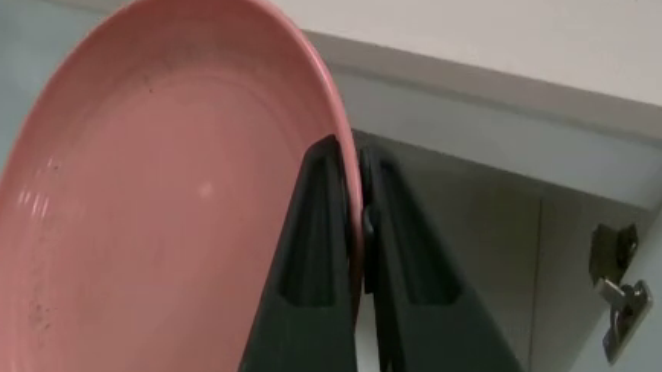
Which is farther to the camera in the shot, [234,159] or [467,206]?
[467,206]

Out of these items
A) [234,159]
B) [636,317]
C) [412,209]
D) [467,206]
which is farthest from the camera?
[467,206]

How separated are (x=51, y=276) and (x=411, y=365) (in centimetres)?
15.8

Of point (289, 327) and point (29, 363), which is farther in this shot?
point (29, 363)

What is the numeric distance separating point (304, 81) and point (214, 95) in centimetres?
3.8

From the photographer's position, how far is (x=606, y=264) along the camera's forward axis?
1.126 feet

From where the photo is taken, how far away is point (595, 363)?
1.132 feet

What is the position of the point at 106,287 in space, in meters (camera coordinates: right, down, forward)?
(-0.079, 0.035, 0.170)

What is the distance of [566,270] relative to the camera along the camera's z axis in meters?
0.493

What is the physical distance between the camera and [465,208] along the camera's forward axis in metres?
0.775

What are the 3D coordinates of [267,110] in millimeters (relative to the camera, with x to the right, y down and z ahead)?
(-19, -22, 146)

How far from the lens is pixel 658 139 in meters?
0.258

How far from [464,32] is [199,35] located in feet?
0.704

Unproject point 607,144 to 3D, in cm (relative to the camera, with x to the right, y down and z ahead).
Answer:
(14.8, -2.3, 27.0)

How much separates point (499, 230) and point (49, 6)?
62.7cm

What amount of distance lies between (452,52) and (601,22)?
0.691ft

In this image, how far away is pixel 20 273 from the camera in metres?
0.179

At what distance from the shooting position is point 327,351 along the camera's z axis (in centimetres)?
7.1

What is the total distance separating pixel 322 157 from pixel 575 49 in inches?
10.55

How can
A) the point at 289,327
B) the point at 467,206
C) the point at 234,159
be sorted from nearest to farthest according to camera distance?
the point at 289,327 → the point at 234,159 → the point at 467,206

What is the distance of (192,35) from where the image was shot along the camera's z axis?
15.7 cm

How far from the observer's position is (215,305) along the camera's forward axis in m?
0.147
